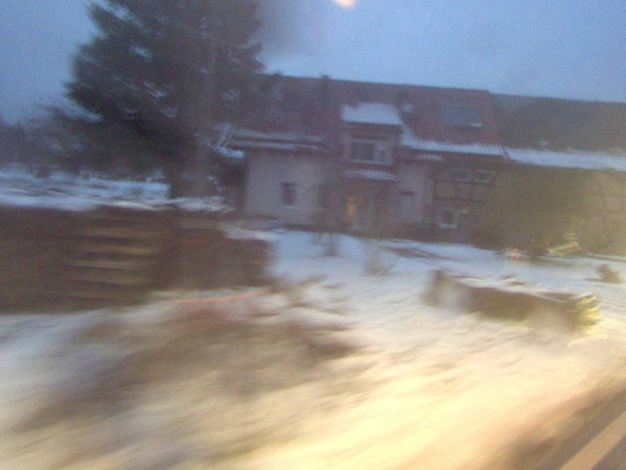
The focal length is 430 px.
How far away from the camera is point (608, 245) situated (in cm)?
2197

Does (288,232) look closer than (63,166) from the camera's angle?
Yes

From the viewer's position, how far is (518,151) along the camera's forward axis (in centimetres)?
2329

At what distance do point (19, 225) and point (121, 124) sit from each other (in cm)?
1885

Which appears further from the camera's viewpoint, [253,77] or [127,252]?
[127,252]

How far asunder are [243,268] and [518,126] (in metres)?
21.7

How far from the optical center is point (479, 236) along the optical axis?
790 inches

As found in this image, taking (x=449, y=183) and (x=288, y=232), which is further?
(x=449, y=183)

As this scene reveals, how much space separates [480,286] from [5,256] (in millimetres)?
7212

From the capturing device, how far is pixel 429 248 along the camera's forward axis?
16.5 metres

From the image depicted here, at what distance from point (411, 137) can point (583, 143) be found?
9.84m

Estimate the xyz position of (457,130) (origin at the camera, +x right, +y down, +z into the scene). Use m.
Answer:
(8.18, -5.65, 24.18)

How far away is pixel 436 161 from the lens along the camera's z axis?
75.4 ft

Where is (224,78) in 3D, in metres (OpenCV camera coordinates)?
(-0.45, -0.77, 2.21)

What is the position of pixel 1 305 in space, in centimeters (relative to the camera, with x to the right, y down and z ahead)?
(-483, 105, 694)

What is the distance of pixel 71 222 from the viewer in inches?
269

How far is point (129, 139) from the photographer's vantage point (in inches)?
773

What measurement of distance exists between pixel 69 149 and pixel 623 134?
3073 centimetres

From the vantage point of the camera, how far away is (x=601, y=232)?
74.2ft

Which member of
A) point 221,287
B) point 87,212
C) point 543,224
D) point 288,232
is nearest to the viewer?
point 87,212

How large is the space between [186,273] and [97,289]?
1866 mm

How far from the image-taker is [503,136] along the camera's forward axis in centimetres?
2408

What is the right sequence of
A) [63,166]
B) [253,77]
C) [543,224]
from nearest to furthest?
[253,77]
[543,224]
[63,166]
